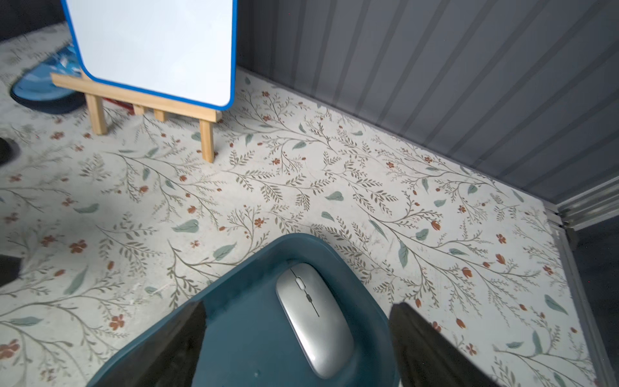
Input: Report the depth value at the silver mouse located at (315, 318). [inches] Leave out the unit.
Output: 9.3
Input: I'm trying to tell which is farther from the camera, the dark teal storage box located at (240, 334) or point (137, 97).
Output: point (137, 97)
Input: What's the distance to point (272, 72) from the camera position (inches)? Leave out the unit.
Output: 21.3
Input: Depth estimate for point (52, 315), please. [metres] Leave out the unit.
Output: 0.223
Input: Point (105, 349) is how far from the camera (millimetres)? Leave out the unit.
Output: 216
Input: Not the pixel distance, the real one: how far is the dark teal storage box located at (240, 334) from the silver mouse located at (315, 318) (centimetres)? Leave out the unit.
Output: 8.3
